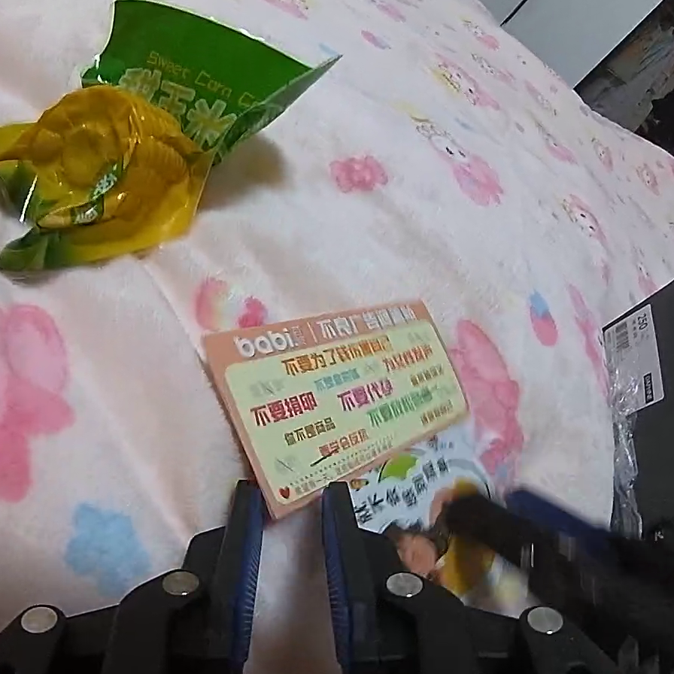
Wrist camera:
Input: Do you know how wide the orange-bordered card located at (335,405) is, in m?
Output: 0.054 m
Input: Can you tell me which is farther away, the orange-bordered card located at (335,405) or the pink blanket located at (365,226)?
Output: the pink blanket
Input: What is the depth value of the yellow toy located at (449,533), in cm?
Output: 14.4 cm
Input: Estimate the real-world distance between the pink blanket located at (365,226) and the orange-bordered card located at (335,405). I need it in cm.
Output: 8.9 cm
